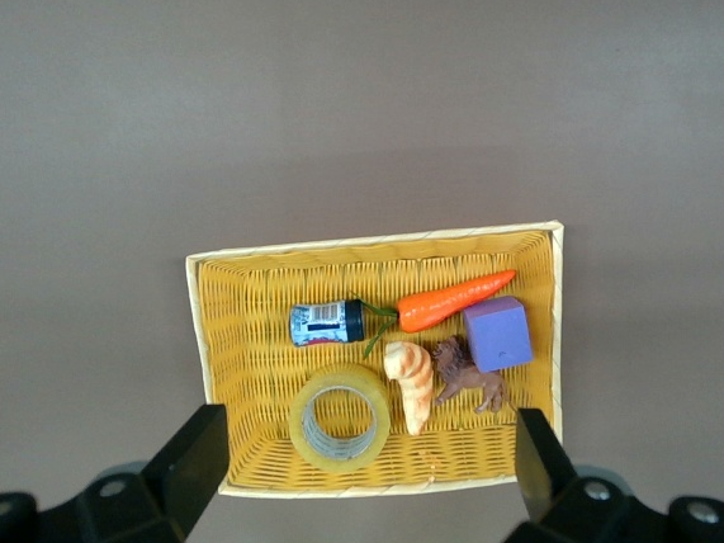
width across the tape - 11.0 cm.
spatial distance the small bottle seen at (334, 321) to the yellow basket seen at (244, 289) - 11.8 cm.
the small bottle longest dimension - 7.6 cm.
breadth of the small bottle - 4.1 cm.
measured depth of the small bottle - 53.0 cm.
